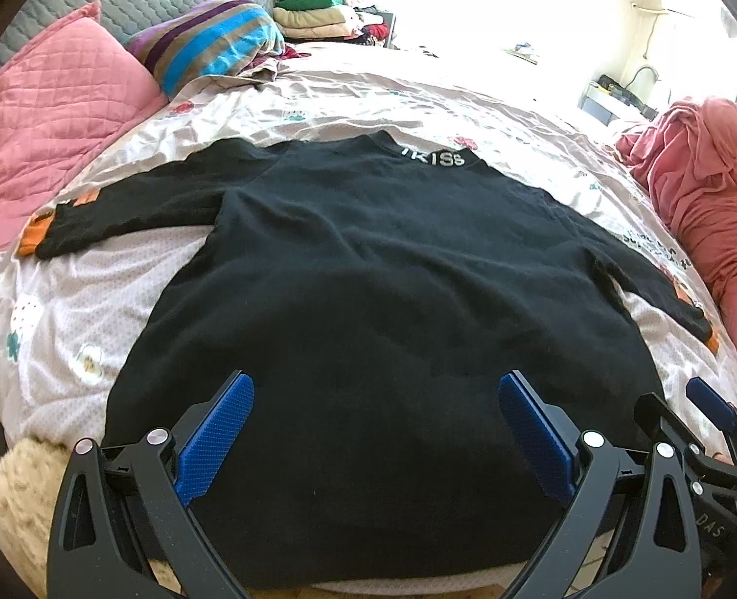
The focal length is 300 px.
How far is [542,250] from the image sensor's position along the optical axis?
0.940ft

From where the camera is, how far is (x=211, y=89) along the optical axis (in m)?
0.490

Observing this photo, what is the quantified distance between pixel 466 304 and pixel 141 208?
32.2 centimetres

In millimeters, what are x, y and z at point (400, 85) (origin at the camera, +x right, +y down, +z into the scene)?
(76, -517, 594)

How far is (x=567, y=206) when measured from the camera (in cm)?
37.1

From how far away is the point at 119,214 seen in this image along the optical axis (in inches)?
9.11

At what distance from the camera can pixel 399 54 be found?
115.1 cm

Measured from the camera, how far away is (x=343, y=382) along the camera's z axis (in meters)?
0.160

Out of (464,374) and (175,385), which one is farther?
(464,374)

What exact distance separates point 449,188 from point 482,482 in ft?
1.004

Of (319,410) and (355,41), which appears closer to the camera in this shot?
(319,410)

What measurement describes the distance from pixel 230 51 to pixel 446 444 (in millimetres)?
906

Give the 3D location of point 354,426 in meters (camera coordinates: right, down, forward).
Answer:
(-0.007, 0.066, 0.147)

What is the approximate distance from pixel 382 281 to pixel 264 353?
92mm

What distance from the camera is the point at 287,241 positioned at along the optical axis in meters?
0.225

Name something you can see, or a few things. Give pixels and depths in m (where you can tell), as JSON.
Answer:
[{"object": "collar", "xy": [436, 159], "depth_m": 0.366}, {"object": "black sweater", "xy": [384, 294], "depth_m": 0.200}, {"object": "floral bedspread", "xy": [129, 284], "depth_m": 0.185}, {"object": "cream fluffy rug", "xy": [22, 499]}]

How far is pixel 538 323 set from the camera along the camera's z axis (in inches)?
8.11

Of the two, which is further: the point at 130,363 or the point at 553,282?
the point at 553,282
